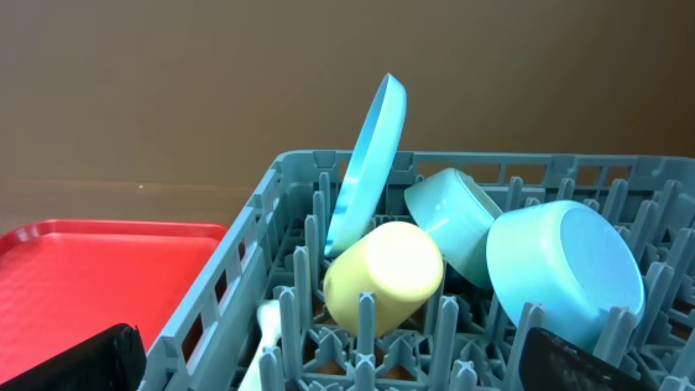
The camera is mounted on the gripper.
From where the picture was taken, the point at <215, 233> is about four hundred ninety-three millimetres away.
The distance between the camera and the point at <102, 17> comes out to five hundred sixty-two millimetres.
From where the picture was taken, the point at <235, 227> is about three hundred twenty-two millimetres away.
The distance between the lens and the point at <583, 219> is two hundred ninety-five millimetres.
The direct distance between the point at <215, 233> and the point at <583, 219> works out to three hundred eighty-nine millimetres.
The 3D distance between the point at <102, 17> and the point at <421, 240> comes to five hundred seventy-one millimetres.
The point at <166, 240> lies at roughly four hundred eighty-nine millimetres from the camera.
